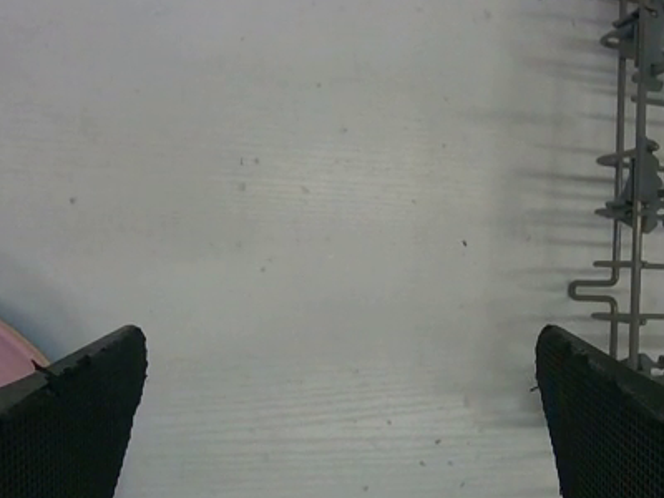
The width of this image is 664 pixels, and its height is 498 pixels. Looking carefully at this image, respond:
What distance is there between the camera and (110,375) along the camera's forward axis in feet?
0.435

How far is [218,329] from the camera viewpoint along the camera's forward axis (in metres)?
0.350

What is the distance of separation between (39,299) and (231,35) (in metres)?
0.169

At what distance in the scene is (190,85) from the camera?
0.348 meters

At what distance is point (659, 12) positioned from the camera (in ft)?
1.041

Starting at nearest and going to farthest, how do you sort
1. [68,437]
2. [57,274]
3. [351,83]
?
1. [68,437]
2. [57,274]
3. [351,83]

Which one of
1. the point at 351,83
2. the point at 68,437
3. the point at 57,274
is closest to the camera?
the point at 68,437

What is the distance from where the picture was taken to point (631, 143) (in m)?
0.401

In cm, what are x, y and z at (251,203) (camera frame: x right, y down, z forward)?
(-4.3, -2.4, 35.4)

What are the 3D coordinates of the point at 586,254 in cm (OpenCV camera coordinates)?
(16.1, 0.4, 40.0)

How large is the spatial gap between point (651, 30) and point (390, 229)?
170mm

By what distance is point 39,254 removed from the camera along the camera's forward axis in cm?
33.1

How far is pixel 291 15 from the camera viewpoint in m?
0.360

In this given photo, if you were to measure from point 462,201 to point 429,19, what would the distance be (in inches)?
4.25

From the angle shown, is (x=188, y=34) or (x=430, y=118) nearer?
(x=188, y=34)

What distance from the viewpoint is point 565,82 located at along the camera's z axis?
0.397 m

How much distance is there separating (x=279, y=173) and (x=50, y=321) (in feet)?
0.458

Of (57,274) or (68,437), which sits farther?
(57,274)

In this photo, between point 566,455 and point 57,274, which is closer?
point 566,455

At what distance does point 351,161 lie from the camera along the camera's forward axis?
367 mm

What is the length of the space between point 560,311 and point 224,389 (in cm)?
20.9

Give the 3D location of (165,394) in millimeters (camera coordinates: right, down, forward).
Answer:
(-87, 77, 343)

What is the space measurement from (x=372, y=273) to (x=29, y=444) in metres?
0.278
